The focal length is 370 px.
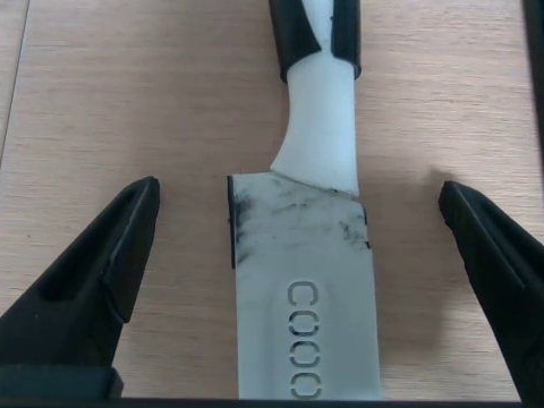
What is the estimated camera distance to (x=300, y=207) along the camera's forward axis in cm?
12.4

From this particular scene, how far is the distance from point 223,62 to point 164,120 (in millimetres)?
34

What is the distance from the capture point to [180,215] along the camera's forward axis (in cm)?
13.8

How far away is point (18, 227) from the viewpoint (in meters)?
0.136

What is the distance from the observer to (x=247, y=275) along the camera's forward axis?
0.395 ft

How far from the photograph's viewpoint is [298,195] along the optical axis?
12.5 centimetres

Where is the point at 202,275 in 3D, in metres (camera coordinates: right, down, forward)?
(-0.025, 0.026, 0.133)

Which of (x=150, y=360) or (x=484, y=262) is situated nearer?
(x=484, y=262)

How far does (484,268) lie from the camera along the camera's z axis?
0.318ft

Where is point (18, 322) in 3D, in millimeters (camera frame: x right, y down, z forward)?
(-47, 22, 69)

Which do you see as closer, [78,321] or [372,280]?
[78,321]

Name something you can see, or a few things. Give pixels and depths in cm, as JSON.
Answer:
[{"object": "knife", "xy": [305, 266], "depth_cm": 12.0}]

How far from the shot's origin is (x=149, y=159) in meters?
0.143

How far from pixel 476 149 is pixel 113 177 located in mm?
140

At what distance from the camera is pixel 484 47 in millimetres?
152

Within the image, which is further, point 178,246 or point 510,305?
point 178,246

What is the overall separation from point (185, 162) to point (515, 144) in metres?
0.129
